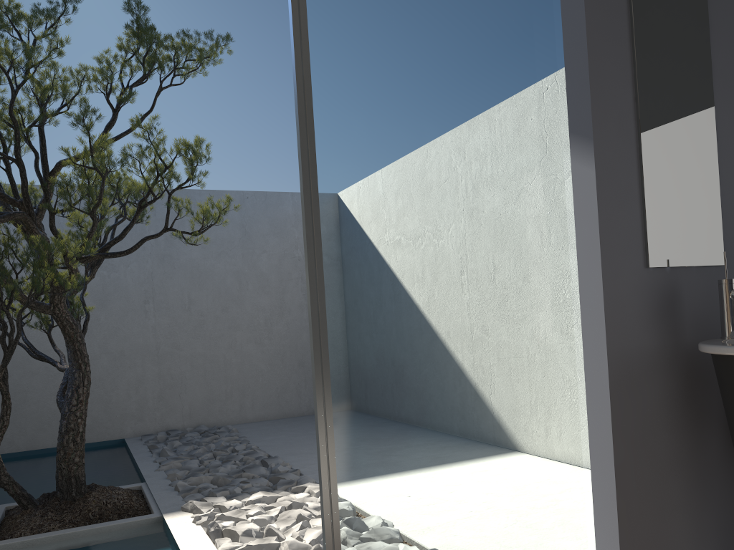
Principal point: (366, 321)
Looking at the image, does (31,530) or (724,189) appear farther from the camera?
(31,530)

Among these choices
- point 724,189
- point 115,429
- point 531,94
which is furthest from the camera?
point 115,429

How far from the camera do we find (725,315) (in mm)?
1964

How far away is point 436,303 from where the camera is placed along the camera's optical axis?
1.81m

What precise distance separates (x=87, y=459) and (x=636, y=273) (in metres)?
5.63

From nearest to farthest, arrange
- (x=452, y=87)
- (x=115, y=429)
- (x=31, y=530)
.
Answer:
(x=452, y=87) < (x=31, y=530) < (x=115, y=429)

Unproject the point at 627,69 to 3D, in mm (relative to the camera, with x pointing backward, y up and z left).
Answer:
(-1984, 787, -815)

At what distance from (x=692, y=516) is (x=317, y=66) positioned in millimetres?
1804

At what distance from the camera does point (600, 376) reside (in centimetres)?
195

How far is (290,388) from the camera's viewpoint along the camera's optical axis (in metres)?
7.72

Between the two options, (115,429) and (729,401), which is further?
(115,429)

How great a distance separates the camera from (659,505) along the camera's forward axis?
1991 mm

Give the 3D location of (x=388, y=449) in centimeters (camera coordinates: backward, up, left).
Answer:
(-173, -35, -6)

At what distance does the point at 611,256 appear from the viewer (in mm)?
1934

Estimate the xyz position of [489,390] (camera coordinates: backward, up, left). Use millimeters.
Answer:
(-1872, -206, -361)

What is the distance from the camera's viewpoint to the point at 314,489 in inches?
162

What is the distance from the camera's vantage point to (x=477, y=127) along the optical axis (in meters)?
1.88

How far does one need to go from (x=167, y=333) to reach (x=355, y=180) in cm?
588

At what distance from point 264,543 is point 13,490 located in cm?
183

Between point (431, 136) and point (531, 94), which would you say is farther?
point (531, 94)

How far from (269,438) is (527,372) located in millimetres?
4738

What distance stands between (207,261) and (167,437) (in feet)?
6.73

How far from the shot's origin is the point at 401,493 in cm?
174
